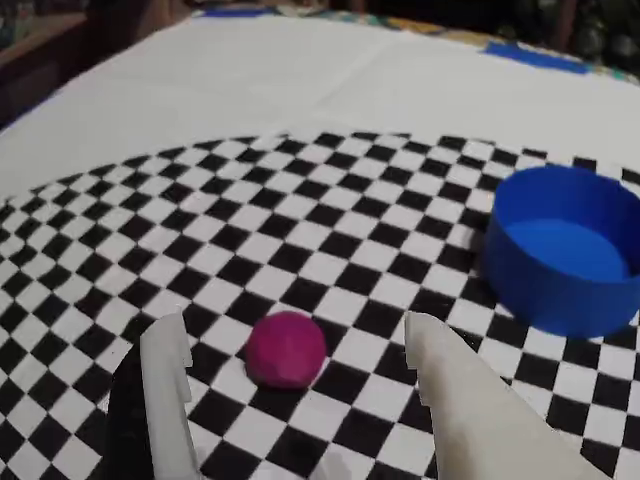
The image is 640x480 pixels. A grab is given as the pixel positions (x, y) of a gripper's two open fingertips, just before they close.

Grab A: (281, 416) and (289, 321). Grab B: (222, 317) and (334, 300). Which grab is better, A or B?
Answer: A

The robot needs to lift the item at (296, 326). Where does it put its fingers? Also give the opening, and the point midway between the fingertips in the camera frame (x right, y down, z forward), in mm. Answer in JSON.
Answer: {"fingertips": [[226, 374], [349, 356]], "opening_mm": 55, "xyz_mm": [-31, 56, 231]}

